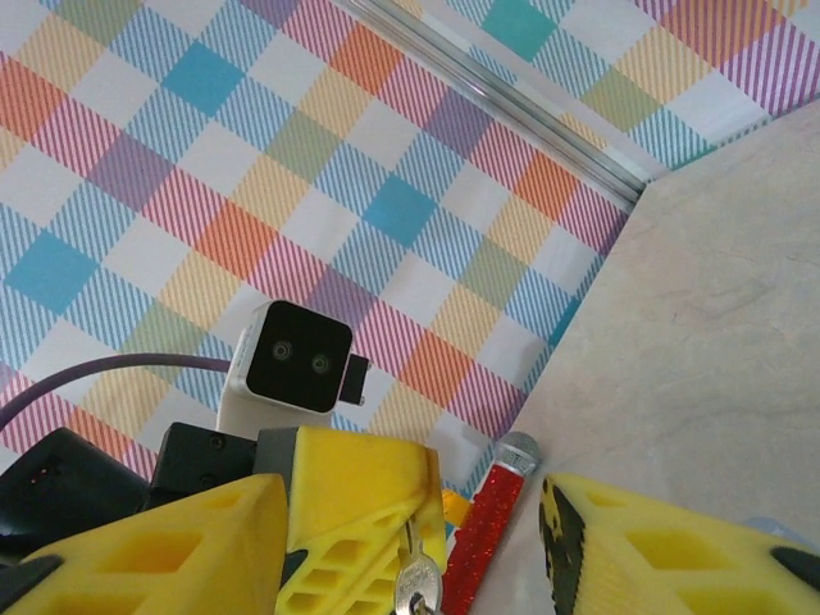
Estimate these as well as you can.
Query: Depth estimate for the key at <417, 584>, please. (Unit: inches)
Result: 4.5
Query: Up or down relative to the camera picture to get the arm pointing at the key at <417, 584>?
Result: down
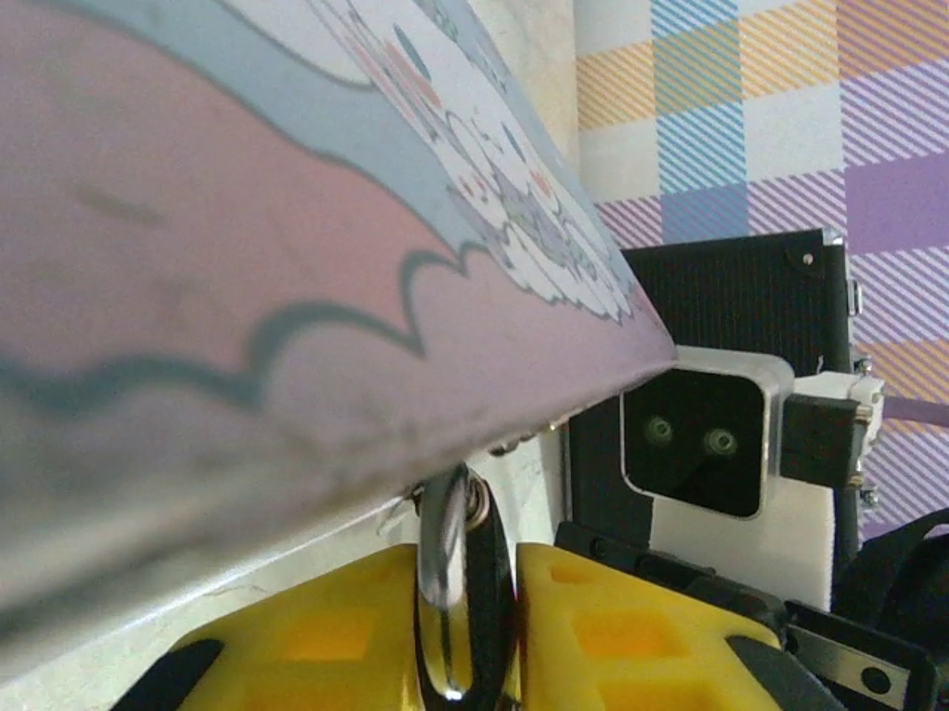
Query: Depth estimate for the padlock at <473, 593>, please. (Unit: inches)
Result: 2.8
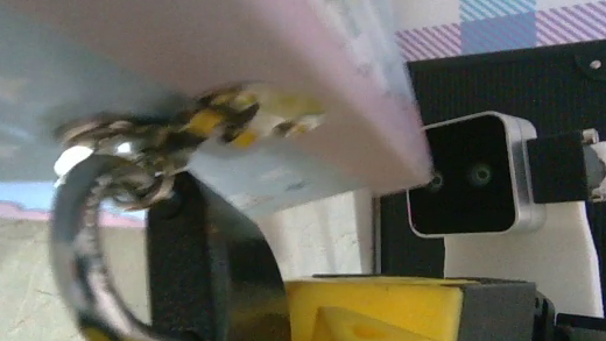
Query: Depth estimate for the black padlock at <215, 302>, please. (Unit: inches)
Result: 2.5
